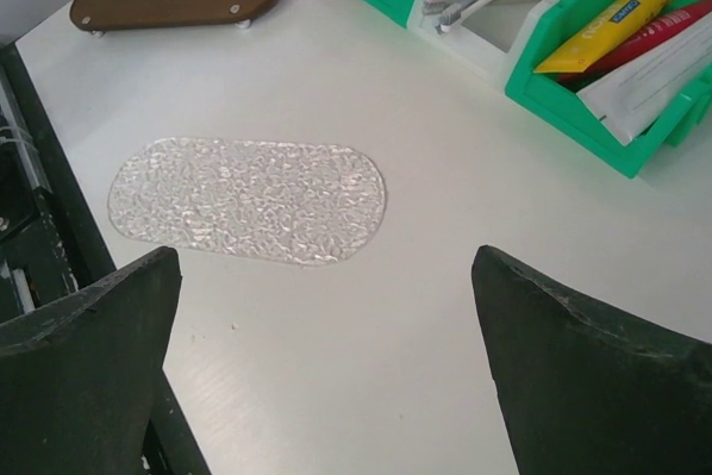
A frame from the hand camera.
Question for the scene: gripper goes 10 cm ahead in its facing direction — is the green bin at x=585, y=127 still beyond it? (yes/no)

Yes

